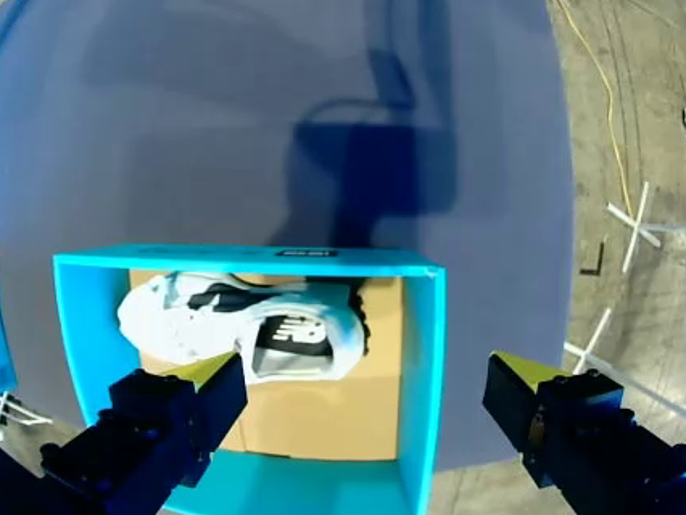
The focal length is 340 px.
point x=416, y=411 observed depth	31.6 centimetres
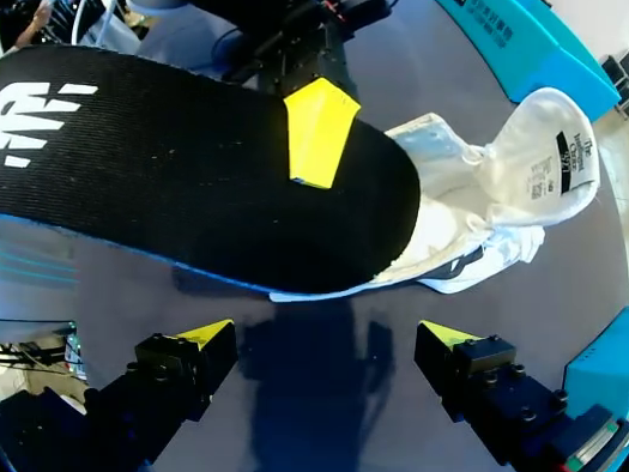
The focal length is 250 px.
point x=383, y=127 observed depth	24.6 centimetres
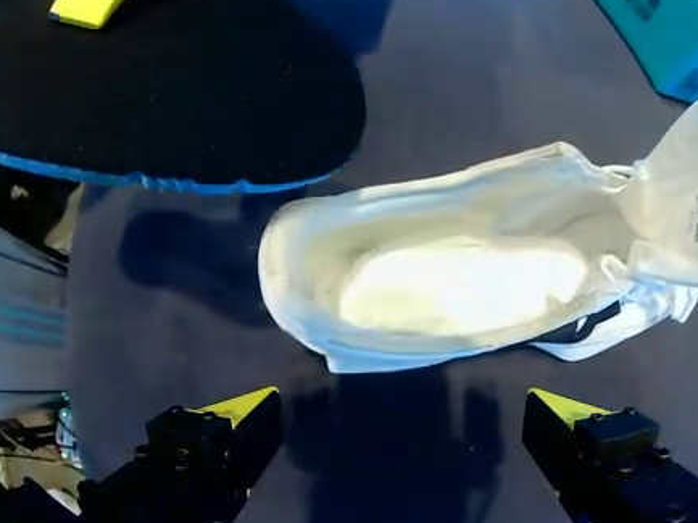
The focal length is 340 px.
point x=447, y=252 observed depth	18.3 centimetres
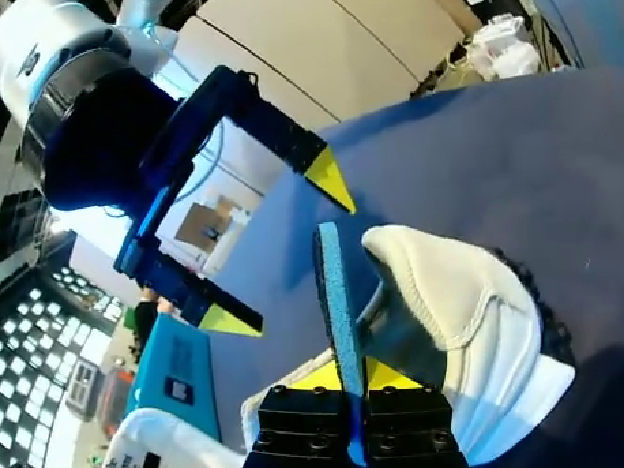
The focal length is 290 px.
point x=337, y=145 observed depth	62.5 centimetres
